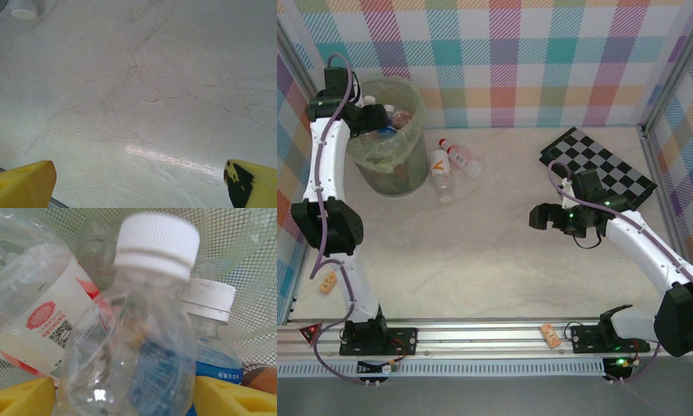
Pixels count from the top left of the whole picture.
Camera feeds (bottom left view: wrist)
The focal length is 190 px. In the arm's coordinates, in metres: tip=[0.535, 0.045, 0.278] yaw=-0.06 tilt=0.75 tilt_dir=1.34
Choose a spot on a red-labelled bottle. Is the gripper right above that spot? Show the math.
Red-labelled bottle: at (34, 315)
Where the gripper would land: (123, 386)
Offset right in the picture ≈ -0.040 m
Offset up in the picture ≈ 0.029 m
Picture right, in the arm's axes = (cos(yaw), sin(yaw)) = (cos(-0.06), sin(-0.06)) = (0.998, -0.060)
Picture up, in the arm's axes = (-sin(yaw), cos(yaw)) = (0.060, 0.998)
Move = offset right * picture right + offset up * picture up = -0.040 * (0.998, -0.060) + 0.029 * (0.060, 0.998) = (-0.038, 0.031) m
Goal = tip + move = (0.535, 0.045) + (-0.038, 0.031) = (0.497, 0.076) m
Distance to move = sqrt((-0.038)^2 + 0.031^2) = 0.049 m
Lined up (within 0.02 m)? 0.049 >= 0.02, so no
